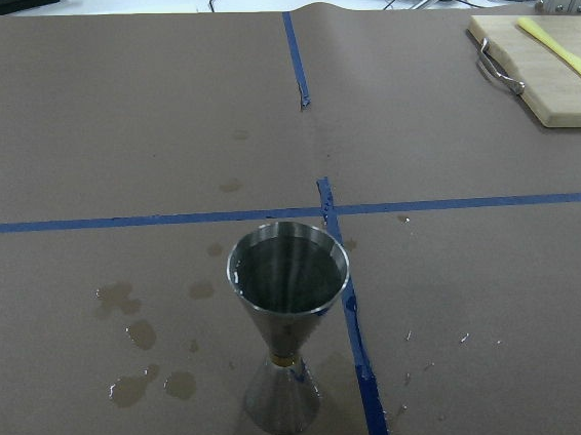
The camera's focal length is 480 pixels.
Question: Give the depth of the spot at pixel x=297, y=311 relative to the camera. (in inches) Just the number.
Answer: 8.5

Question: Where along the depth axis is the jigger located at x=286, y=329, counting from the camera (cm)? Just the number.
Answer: 18.2

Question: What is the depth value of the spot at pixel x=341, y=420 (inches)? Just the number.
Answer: 10.2

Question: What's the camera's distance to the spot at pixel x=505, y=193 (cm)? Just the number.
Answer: 39.5

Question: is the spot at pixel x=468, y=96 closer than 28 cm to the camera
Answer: No.

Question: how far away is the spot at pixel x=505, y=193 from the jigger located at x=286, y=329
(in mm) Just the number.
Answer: 286

